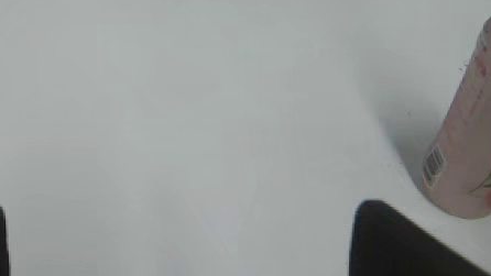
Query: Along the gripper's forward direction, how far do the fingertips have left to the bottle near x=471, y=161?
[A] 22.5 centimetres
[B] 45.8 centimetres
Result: A
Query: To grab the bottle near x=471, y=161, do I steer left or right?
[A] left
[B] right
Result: B
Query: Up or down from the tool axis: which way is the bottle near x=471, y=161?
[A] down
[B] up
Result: A
